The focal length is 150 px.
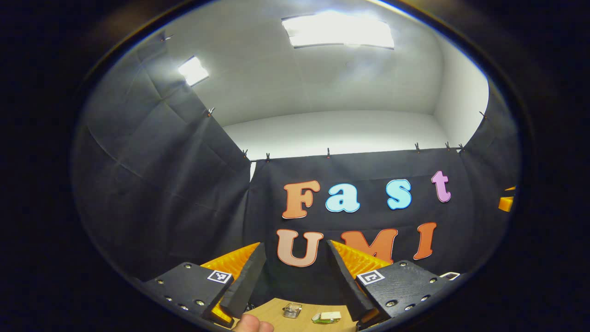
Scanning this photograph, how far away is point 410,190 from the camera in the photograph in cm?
73.2

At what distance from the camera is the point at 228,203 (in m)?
0.899

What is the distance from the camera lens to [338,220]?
2.846ft

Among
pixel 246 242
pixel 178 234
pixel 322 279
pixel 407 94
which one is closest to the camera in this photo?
pixel 178 234

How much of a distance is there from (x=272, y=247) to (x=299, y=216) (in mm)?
320

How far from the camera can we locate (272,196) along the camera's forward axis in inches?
43.65

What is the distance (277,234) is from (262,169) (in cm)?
65.7

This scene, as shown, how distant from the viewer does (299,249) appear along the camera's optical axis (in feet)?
2.703

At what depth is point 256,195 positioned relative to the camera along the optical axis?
3.697 ft

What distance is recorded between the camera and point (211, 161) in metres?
0.812

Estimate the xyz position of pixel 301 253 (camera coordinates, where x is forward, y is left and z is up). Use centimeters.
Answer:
(80.2, -4.8, -61.9)

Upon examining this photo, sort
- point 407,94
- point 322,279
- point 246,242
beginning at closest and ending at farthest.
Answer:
point 322,279 → point 246,242 → point 407,94

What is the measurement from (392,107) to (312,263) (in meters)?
2.687

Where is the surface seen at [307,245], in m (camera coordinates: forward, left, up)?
(0.825, -0.083, -0.561)

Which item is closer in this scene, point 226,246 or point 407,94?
point 226,246

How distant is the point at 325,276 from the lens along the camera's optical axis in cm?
66.5

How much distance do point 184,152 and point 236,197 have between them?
553mm

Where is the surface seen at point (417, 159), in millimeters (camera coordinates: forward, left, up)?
(841, -945, 75)

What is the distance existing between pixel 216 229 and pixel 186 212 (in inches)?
9.77

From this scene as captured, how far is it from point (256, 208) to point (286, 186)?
0.994 feet

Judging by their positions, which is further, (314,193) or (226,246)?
(314,193)

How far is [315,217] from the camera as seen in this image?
3.063ft

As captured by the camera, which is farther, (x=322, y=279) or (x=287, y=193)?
(x=287, y=193)
